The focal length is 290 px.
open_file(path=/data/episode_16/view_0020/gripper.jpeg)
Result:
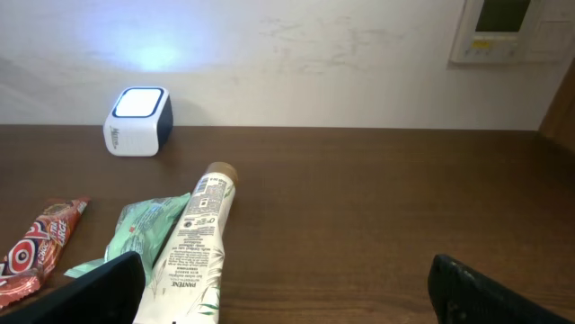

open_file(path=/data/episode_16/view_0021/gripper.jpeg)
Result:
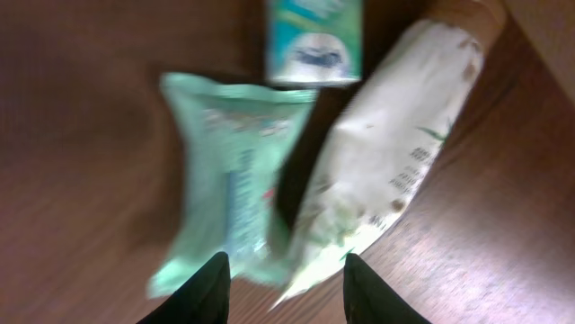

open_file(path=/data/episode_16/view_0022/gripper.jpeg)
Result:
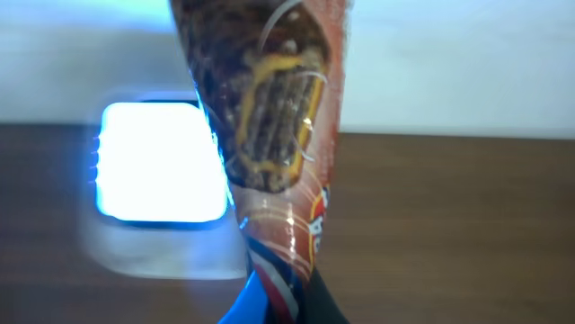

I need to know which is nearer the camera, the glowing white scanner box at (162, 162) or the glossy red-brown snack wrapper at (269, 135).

The glossy red-brown snack wrapper is nearer the lens.

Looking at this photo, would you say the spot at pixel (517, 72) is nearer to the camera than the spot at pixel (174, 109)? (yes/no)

No.

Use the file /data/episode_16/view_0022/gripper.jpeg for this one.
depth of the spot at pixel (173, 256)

Depth: 22.9 cm.

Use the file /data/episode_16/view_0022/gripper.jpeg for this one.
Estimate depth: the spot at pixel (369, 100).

Looks like 27.2 cm.

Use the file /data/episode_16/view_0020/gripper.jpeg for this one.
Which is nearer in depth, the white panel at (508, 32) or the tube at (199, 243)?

That would be the tube.

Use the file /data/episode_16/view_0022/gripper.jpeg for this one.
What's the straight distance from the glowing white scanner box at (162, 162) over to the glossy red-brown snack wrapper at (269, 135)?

~13.4 cm

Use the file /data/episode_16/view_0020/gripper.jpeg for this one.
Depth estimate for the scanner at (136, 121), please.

Roughly 48.5 cm.

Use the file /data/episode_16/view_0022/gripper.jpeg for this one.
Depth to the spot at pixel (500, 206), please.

Close to 25.8 cm.

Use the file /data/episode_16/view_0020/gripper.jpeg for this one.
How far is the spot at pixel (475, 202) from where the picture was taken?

Around 41.0 cm.

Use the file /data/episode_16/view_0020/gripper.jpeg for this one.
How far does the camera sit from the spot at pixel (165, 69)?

Roughly 57.4 cm.

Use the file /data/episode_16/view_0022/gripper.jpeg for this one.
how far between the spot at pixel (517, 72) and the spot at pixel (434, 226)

Close to 14.4 cm.

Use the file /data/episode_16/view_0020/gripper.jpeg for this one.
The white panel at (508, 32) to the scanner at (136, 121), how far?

About 69.2 cm.

